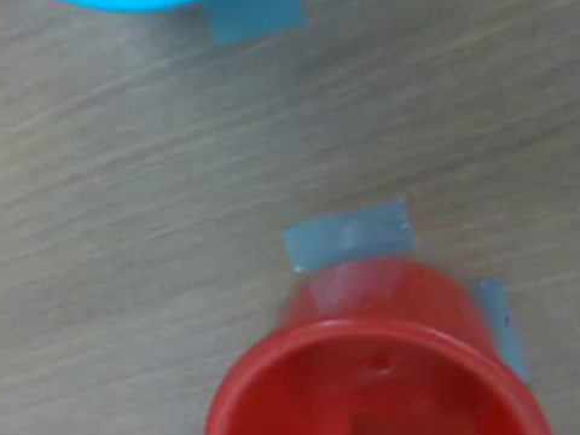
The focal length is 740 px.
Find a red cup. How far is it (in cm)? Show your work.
Pixel: (380, 335)
Endpoints: (212, 405), (525, 387)
Size in the image = √((525 − 212)² + (405 − 387)²) = 314 px
Real size ≈ 8.3 cm
Distance = focal length × real size / size in the image = 740 × 8.3 / 314 = 19.6 cm
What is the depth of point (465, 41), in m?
0.232
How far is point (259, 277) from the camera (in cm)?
27.1
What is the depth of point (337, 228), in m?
0.259
